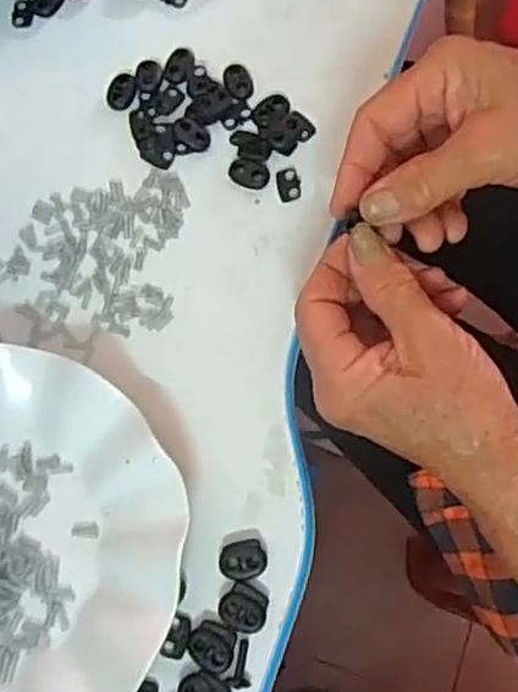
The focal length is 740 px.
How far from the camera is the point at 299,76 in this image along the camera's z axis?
1.312 feet

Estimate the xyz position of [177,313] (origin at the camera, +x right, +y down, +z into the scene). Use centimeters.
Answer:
(-4.0, -1.8, 37.9)

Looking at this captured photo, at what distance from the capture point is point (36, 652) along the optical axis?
13.89 inches

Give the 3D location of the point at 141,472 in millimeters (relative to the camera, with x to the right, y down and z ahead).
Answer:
(-53, 56, 348)

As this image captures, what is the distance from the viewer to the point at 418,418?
0.30 meters

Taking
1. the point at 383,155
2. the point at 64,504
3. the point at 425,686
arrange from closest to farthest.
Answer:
1. the point at 383,155
2. the point at 64,504
3. the point at 425,686

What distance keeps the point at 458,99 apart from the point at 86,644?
287mm

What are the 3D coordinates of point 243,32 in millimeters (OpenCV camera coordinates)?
(-8, -177, 405)

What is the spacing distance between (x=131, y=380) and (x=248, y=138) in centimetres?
14.1

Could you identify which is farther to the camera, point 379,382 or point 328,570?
point 328,570

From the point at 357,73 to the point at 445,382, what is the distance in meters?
0.20

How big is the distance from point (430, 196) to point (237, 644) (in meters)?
0.21

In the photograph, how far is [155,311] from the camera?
38.0 cm

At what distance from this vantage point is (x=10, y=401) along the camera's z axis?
1.210ft

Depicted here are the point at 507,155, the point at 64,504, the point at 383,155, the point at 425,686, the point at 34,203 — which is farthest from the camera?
the point at 425,686

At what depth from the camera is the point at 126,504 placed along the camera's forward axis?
0.35 m

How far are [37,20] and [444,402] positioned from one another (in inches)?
12.58

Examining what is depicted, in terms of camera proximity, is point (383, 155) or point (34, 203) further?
point (34, 203)

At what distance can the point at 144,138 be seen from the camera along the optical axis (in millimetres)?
398

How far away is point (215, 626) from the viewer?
1.131 feet

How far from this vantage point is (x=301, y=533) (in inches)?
13.82

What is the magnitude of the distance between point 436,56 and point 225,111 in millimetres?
135
